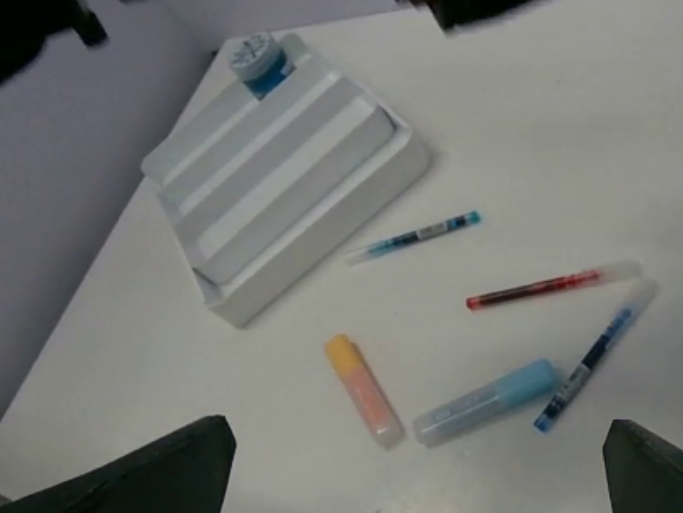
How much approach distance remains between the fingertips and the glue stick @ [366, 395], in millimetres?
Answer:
243 mm.
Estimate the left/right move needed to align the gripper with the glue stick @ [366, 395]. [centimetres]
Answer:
5.8 cm to the left.
